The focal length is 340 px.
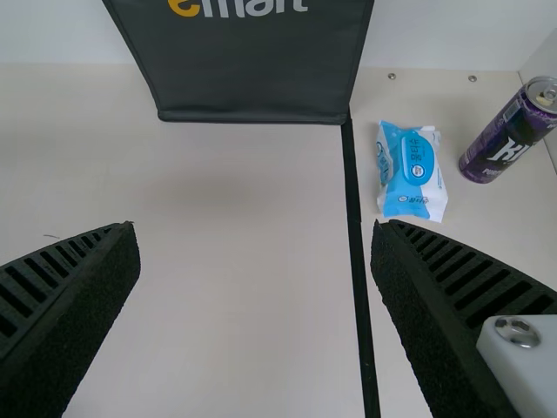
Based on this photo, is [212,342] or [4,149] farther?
[4,149]

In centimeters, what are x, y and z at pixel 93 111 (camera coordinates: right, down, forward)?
(-29.6, -15.4, 54.0)

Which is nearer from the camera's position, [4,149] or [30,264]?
[30,264]

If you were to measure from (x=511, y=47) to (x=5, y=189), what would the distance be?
2.649 ft

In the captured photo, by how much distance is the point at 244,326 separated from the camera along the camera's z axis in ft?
1.336

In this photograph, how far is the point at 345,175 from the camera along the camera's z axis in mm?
498

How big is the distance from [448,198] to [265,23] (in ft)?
1.110

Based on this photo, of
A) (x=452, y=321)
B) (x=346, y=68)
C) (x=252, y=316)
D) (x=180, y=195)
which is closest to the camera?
(x=452, y=321)

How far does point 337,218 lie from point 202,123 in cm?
25.5

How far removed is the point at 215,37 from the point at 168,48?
6.3 cm

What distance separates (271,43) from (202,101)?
0.147 m

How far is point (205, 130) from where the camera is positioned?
0.527m

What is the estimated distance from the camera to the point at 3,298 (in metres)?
0.075

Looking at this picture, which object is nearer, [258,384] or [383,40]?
[258,384]

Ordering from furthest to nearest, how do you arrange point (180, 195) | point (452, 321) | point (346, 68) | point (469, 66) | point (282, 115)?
point (469, 66), point (282, 115), point (180, 195), point (346, 68), point (452, 321)

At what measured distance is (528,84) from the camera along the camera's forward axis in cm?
37.9

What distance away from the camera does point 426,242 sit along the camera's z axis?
3.86 inches

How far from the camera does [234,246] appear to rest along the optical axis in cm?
44.9

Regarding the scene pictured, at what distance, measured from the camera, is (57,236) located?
45.4 centimetres

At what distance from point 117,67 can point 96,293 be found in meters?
0.607

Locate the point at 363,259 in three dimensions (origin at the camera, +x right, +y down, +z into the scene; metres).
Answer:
(0.109, 0.067, 0.445)

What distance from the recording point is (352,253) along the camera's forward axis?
17.64 inches

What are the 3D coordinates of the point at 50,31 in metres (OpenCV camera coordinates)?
(-0.359, -0.278, 0.531)
